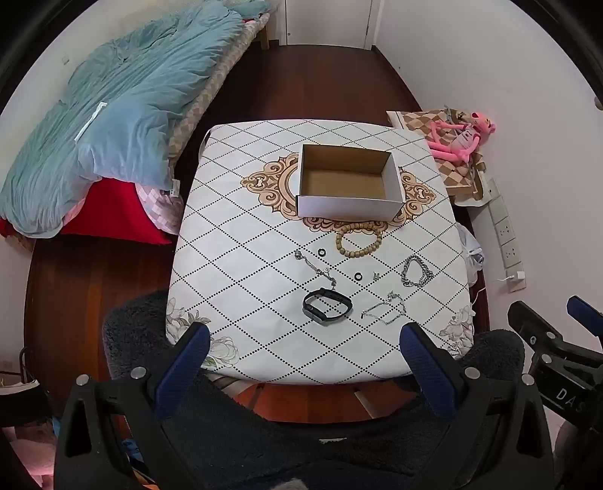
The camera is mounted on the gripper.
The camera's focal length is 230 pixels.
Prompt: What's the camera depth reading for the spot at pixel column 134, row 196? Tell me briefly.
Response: 471 mm, roughly.

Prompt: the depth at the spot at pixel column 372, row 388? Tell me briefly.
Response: Roughly 695 mm.

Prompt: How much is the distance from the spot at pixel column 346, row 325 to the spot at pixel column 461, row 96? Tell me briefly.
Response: I'd say 1156 mm.

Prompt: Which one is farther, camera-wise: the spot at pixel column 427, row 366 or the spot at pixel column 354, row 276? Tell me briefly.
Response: Probably the spot at pixel column 354, row 276.

